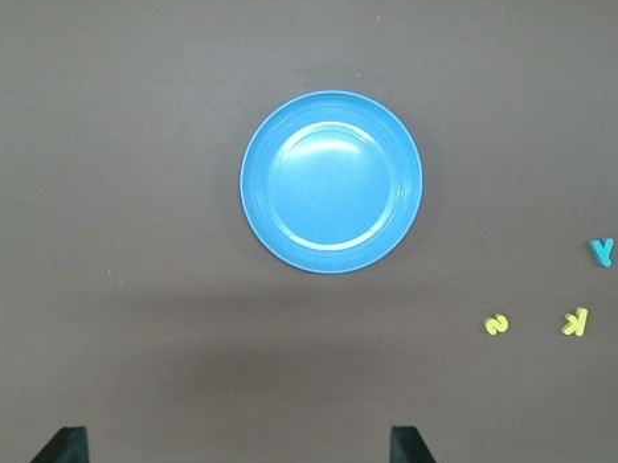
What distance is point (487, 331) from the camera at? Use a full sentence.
The z-distance from the camera to point (487, 331) is 61.2 centimeters.

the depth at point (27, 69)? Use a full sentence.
From the viewpoint of this photo, point (27, 69) is 54.7 centimeters away.

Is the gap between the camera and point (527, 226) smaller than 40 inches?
yep

